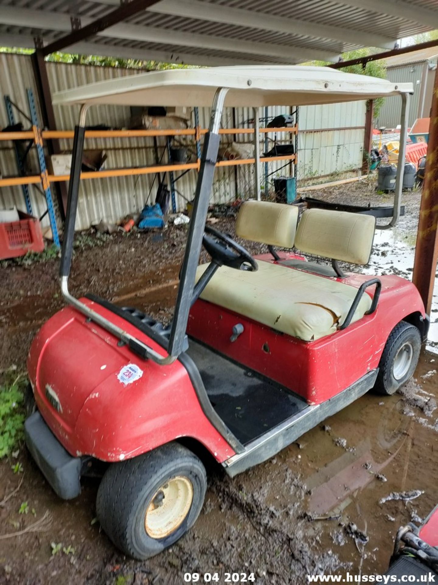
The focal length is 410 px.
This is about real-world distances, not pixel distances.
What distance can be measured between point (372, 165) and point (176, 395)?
49.4 feet

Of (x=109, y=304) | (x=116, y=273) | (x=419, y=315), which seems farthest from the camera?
(x=116, y=273)

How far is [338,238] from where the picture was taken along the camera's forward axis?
2.81 metres

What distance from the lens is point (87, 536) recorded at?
2.01 metres

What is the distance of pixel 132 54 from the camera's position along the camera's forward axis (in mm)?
8000

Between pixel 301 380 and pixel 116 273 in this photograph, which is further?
pixel 116 273

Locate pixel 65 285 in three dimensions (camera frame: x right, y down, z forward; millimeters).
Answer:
(-921, -41, 2494)

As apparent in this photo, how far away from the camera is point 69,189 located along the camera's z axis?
2.42m

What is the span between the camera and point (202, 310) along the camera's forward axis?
2.93 m

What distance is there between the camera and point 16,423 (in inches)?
105

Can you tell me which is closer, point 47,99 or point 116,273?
point 116,273

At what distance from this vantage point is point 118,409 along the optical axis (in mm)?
1684

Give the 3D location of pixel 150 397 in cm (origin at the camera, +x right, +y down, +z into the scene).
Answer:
(-28, 43, 171)

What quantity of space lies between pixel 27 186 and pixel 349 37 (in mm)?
6395

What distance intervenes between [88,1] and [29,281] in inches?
148

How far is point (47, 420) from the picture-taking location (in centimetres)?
203

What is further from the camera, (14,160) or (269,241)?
(14,160)

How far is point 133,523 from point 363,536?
1.11 metres

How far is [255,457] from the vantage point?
6.93ft

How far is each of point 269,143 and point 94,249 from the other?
23.6 ft

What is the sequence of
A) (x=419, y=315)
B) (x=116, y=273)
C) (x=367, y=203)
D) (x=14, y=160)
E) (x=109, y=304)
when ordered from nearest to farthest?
(x=109, y=304)
(x=419, y=315)
(x=116, y=273)
(x=14, y=160)
(x=367, y=203)

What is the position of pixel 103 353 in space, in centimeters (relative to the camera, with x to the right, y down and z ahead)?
(-54, 29, 196)

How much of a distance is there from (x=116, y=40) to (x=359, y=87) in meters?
6.33
